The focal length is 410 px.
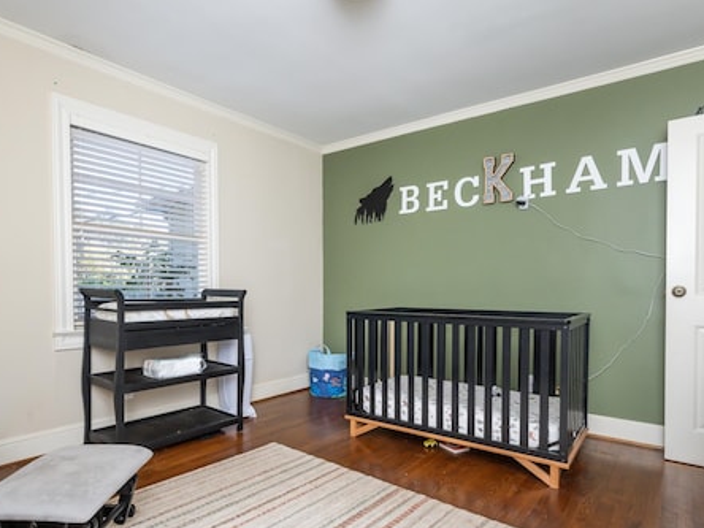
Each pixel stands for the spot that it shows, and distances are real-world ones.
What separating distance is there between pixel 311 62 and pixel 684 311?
2551 millimetres

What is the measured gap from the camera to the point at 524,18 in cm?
216

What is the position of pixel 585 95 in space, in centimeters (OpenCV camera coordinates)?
(151, -109, 280)

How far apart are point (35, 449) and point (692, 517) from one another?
10.5 ft

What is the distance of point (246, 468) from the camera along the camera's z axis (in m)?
2.09

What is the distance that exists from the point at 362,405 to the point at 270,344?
4.10ft

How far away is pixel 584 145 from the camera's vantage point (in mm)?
2781

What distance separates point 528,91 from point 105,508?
3382mm

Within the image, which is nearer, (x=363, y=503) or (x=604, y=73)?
(x=363, y=503)

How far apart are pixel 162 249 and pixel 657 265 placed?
3.17m

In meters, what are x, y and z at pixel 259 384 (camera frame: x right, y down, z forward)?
(-0.81, 1.04, 3.39)

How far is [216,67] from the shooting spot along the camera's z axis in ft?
8.45

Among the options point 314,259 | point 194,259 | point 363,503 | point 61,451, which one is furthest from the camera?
point 314,259

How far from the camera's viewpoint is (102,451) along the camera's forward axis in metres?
1.49

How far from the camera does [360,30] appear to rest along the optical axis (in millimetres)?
2218

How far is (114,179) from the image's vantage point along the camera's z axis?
2.56m

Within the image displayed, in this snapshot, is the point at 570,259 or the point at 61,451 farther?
the point at 570,259

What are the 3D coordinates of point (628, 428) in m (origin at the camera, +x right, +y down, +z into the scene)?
(1.70, 1.03, 2.55)

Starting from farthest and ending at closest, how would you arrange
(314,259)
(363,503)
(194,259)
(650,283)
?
(314,259) > (194,259) > (650,283) > (363,503)

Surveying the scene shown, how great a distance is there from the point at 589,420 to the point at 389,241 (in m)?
1.97

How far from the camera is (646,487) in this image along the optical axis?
1.97 meters

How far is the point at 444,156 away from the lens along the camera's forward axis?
335 cm
